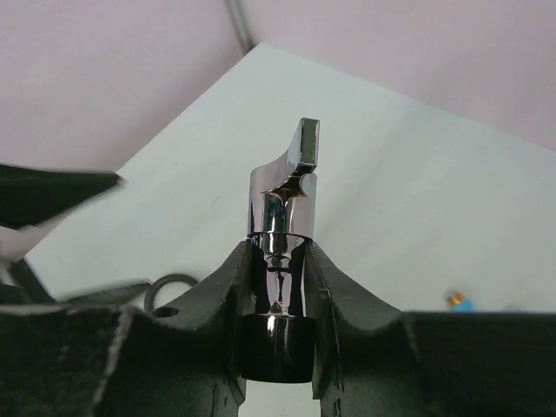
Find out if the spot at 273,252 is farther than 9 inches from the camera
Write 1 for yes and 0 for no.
0

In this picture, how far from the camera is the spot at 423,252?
It's roughly 19.3 inches from the lens.

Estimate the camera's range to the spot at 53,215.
Close to 8.4 inches.

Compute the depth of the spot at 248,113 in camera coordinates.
Roughly 28.2 inches.

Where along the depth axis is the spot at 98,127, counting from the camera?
That's 27.2 inches.

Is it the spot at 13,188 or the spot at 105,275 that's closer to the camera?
The nearer one is the spot at 13,188.

